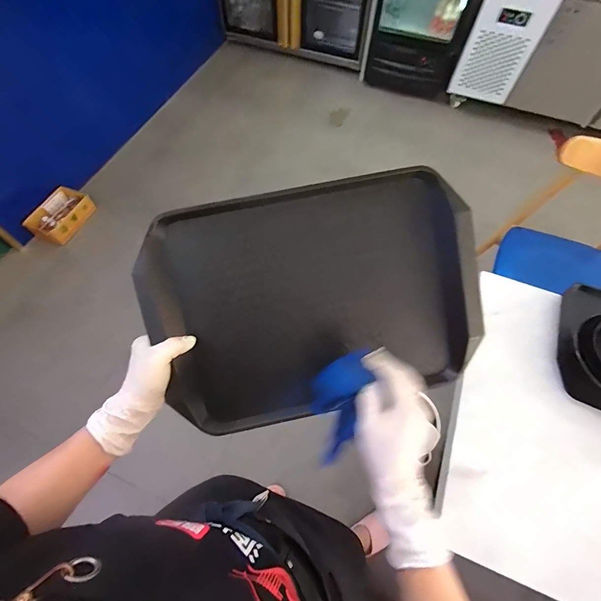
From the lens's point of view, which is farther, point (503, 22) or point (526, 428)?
point (503, 22)

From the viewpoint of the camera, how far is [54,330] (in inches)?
73.16

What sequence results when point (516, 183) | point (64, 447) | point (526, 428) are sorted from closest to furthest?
point (64, 447)
point (526, 428)
point (516, 183)

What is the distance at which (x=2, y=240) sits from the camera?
1.634m

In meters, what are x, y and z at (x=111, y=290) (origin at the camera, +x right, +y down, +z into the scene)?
(-1.110, -0.059, 1.909)

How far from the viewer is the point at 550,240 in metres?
1.273

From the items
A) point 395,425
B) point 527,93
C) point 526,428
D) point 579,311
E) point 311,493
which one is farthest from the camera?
point 527,93

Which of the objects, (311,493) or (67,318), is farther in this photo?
(67,318)

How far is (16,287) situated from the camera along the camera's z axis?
169.8 cm

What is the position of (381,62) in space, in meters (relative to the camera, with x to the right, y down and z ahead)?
(0.580, -1.702, 2.328)

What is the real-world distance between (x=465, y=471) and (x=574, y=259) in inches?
43.92

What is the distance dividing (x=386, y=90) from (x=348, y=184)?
2459mm

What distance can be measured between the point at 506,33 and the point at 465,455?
2.398 meters

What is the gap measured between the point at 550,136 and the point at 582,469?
238.6 cm

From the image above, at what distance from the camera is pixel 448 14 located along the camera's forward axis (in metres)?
2.003

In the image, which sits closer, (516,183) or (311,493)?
(311,493)

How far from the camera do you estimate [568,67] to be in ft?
6.175

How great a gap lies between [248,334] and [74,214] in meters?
1.754

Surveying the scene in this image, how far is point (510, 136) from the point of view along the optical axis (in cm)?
222.2

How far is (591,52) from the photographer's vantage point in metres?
1.796

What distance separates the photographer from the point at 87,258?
178.1cm

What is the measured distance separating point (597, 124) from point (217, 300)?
106.92 inches

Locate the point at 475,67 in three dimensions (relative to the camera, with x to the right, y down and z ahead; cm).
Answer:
(110.9, -147.8, 206.4)
